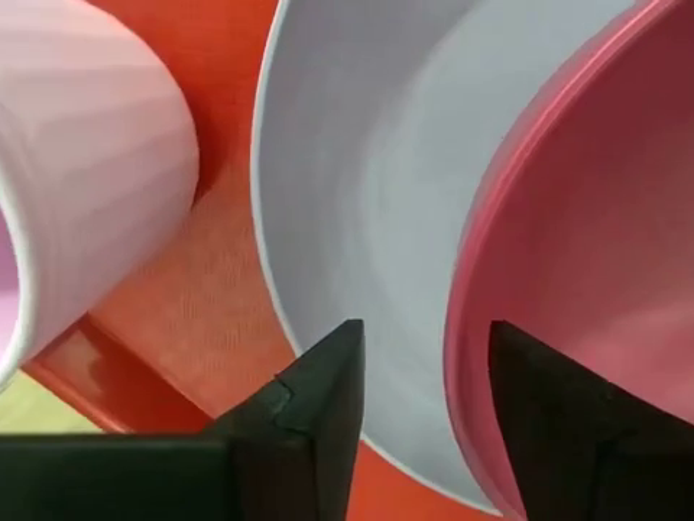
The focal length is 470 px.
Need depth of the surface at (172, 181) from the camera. ~5.4 inches.
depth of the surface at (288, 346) ~7.6 inches.
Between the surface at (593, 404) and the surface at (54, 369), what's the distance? ~7.5 inches.
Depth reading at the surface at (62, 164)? ~3.6 inches.
